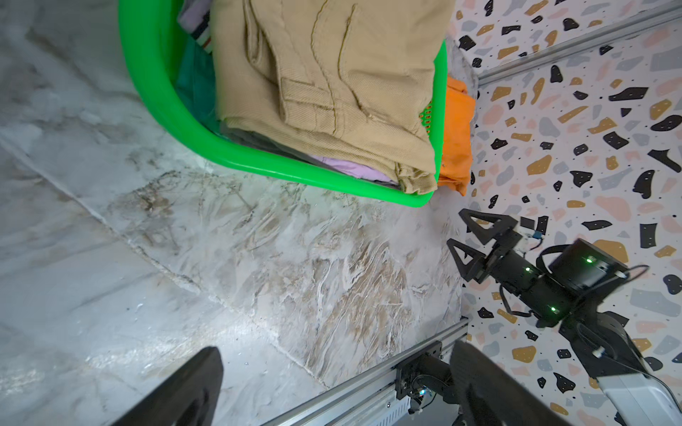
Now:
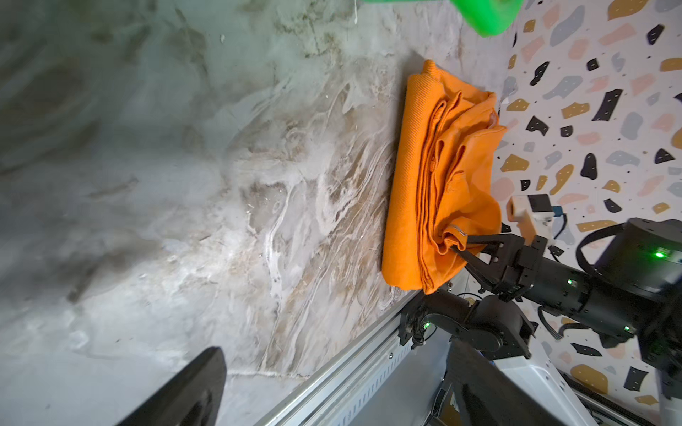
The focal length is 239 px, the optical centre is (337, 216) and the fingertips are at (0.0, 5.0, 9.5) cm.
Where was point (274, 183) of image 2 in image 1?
[325, 258]
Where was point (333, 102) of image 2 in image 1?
[353, 223]
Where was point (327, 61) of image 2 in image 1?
[352, 207]
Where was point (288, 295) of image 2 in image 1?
[324, 321]
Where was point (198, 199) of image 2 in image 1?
[297, 262]
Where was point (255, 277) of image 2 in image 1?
[311, 305]
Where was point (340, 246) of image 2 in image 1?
[353, 299]
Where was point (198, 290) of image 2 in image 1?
[289, 304]
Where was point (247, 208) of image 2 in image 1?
[313, 269]
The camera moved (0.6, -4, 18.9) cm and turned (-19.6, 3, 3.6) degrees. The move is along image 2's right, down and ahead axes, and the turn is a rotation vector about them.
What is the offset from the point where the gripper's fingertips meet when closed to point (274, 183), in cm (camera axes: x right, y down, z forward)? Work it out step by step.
In image 1: (325, 258)
Lens distortion: small
Without the rotation = (325, 258) rotated by (19.6, -3, -3.6) degrees = (312, 177)
Shift in x = 312 − 274 = 38 px
Pixels from centre = 312 − 337 = -25 px
Depth = (focal length × move right − pixels from centre × move ahead) ÷ shift = (239 × 0.6 − (-25) × 18.9) ÷ 38 = (143.4 − (-472.5)) ÷ 38 = 615.9 ÷ 38 = 16.2 cm
Right of the camera = (x − centre x) × depth ÷ focal length = (274 − 337) × 16.2 ÷ 239 = -4.3 cm
Down from the camera = (y − centre y) × depth ÷ focal length = (183 − 216) × 16.2 ÷ 239 = -2.2 cm
From the fingertips = (right, down, depth) − fingertips = (-4.3, -2.2, 16.2) − (0.0, 5.0, 9.5) = (-4.3, -7.2, 6.7) cm
Would closing now pinch that exact spot? no
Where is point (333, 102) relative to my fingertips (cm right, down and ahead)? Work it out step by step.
In image 1: (353, 223)
Lens distortion: small, but non-square pixels can throw off triangulation
Depth by eye ≈ 18.2 cm
Right of the camera ≈ -0.4 cm
Down from the camera ≈ -8.2 cm
From the fingertips = (right, down, depth) − fingertips = (-0.4, -8.2, 18.2) − (0.0, 5.0, 9.5) = (-0.4, -13.2, 8.7) cm
Would closing now pinch that exact spot? no
